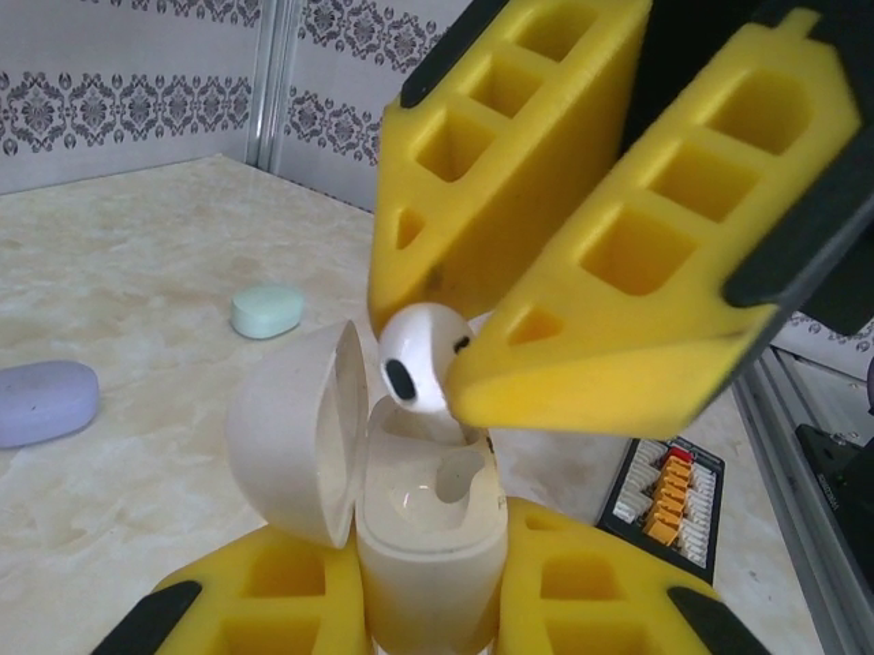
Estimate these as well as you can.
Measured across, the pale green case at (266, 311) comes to 0.054m.
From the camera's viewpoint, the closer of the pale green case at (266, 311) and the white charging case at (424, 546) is the white charging case.
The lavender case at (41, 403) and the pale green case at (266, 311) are 0.160m apart.
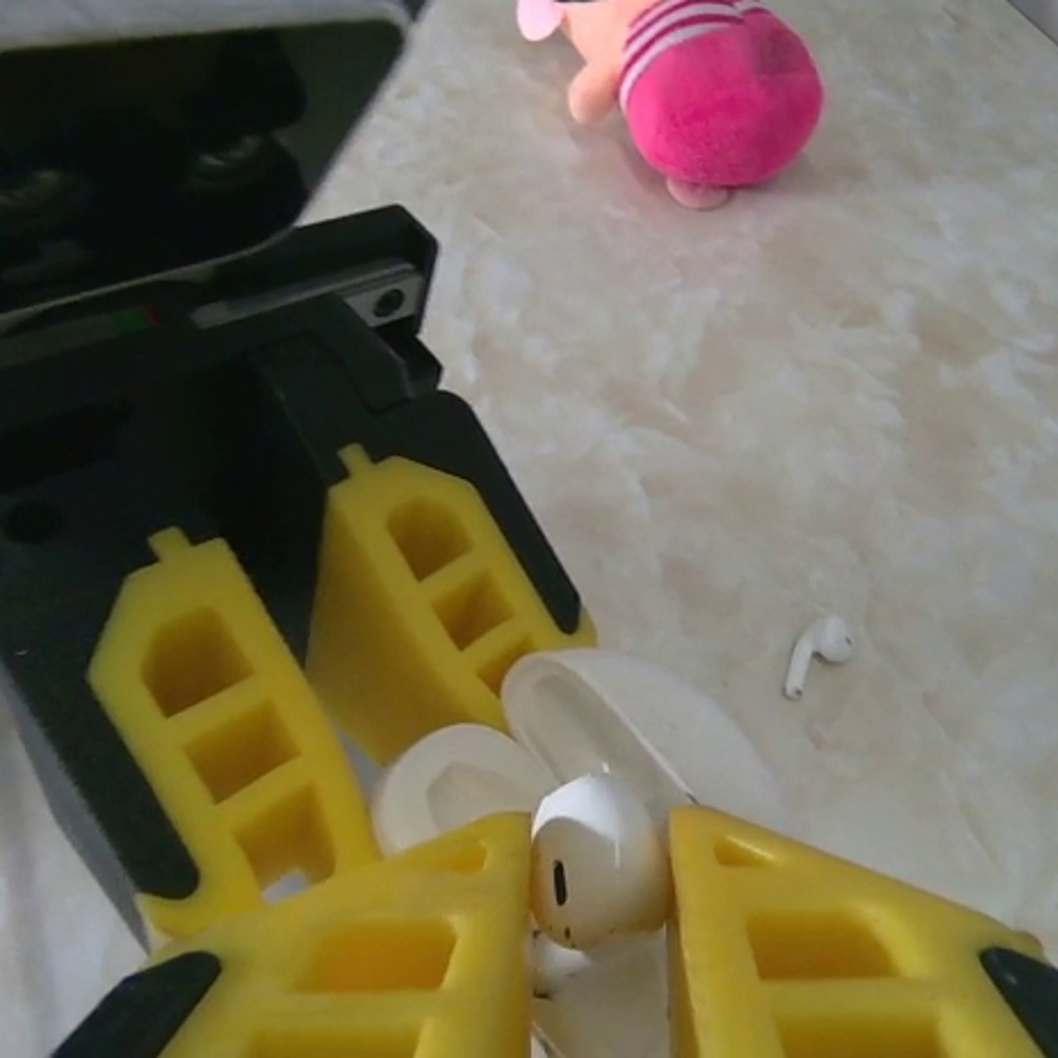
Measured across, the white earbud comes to 0.013m.
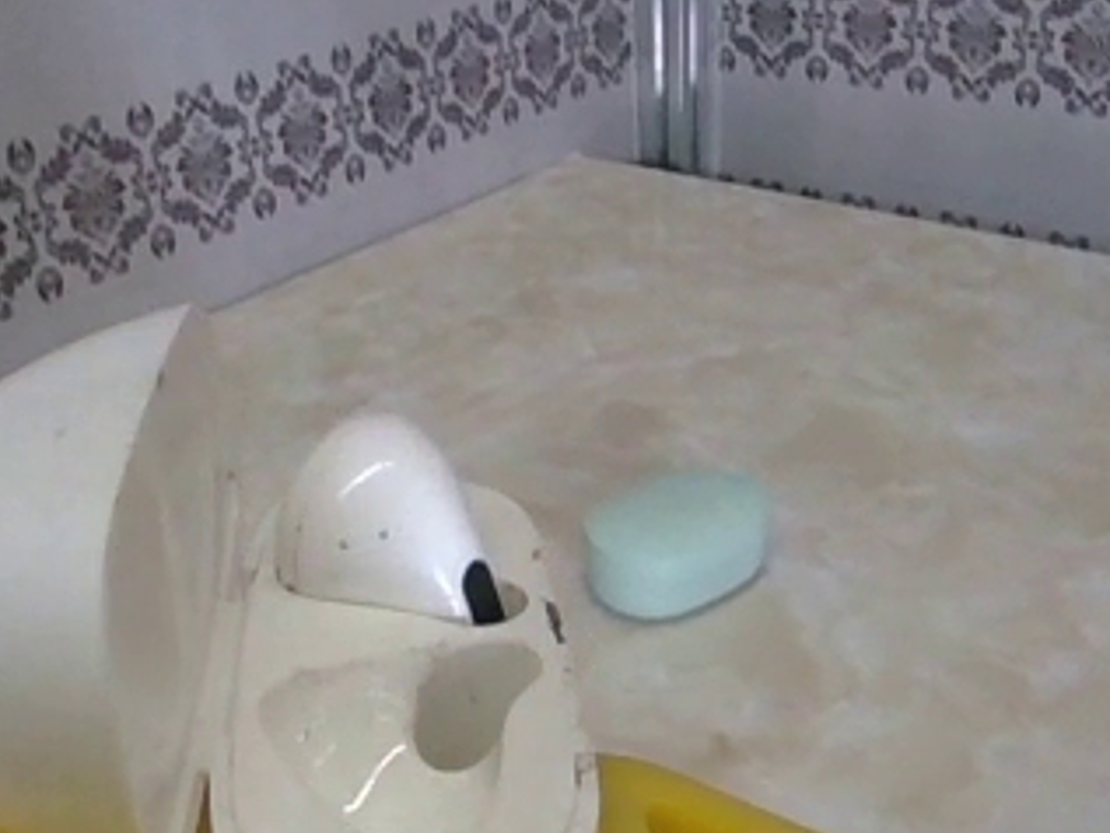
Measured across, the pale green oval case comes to 0.055m.
